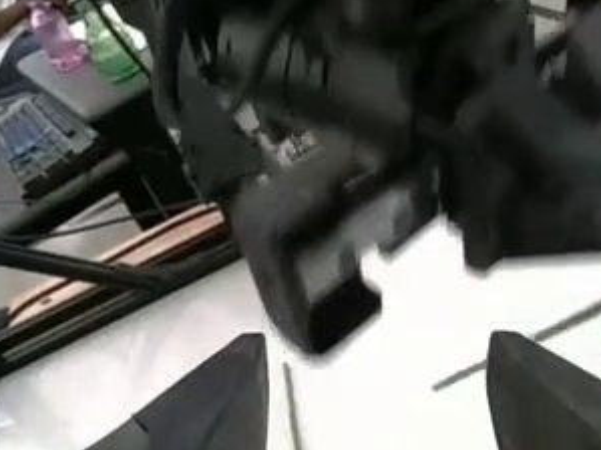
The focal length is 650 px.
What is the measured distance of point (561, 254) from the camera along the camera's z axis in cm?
18.2

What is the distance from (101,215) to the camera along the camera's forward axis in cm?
106.4

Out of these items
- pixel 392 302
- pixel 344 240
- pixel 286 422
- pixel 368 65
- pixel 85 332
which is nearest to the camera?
pixel 344 240

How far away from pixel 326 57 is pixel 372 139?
0.119 ft

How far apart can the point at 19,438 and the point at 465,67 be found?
680 mm

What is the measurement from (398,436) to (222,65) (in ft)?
1.218

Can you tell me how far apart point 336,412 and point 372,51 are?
0.429 m

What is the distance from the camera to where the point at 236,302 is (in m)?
0.757

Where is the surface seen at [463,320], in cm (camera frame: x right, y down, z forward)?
(15.2, 8.9, 60.0)

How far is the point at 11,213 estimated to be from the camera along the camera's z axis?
101.7 cm

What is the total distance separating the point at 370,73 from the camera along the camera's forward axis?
0.199 metres

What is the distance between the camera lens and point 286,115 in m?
0.237

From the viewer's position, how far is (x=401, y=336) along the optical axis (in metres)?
0.614

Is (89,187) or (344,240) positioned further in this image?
(89,187)

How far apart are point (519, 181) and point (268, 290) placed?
0.075 meters

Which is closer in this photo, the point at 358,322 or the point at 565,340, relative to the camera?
the point at 358,322

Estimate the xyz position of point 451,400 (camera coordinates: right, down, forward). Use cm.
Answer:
(12.6, 14.6, 53.2)

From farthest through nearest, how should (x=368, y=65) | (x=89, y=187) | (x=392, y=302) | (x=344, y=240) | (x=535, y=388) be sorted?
(x=89, y=187) > (x=392, y=302) > (x=368, y=65) > (x=344, y=240) > (x=535, y=388)

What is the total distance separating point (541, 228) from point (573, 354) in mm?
389

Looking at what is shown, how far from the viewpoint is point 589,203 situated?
16.9 centimetres

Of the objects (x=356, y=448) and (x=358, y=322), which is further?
(x=356, y=448)

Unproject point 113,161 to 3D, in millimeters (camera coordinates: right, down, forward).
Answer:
(-307, -104, 1083)

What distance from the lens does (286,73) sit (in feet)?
0.757
